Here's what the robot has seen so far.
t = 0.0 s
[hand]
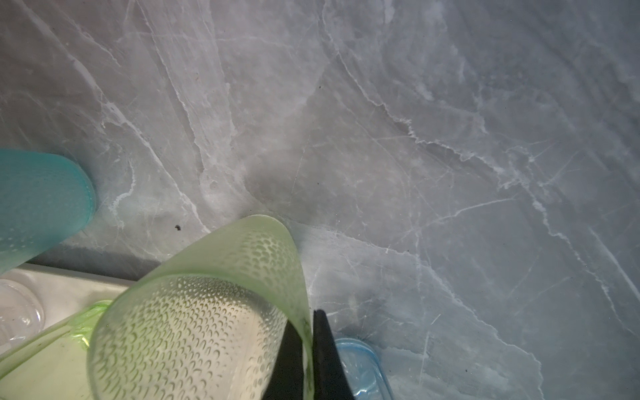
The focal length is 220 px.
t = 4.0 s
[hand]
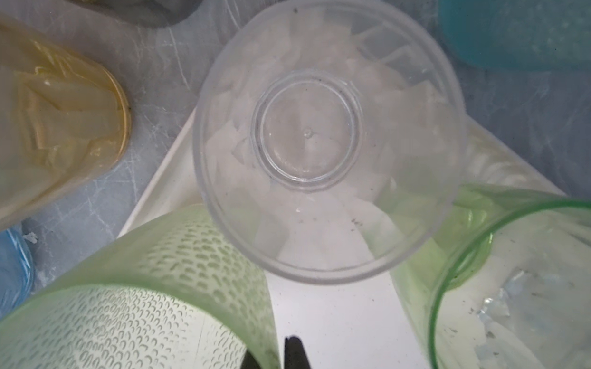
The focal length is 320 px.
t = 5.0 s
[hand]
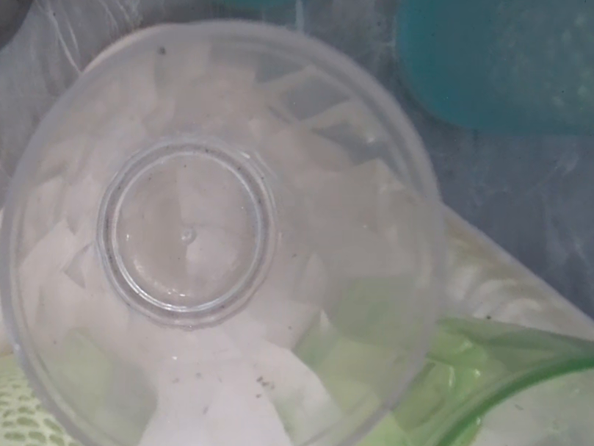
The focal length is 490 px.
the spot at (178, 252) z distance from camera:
6.1 inches.
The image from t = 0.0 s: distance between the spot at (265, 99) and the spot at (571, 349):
12.2 inches.
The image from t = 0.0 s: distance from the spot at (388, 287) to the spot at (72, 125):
10.2 inches.
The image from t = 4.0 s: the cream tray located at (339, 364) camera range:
7.5 inches.
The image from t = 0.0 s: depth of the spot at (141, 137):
6.3 inches.
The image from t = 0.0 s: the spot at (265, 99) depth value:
6.0 inches.
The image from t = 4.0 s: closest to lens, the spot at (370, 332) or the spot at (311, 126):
The spot at (311, 126).
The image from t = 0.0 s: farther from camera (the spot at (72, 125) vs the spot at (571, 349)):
The spot at (571, 349).
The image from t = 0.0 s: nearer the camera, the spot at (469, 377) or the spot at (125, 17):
The spot at (125, 17).
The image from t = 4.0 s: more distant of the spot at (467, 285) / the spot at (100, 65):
The spot at (467, 285).
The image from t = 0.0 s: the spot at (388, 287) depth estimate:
7.0 inches.
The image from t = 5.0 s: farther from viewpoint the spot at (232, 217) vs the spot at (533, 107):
The spot at (232, 217).
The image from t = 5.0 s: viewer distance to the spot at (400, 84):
7.0 inches.
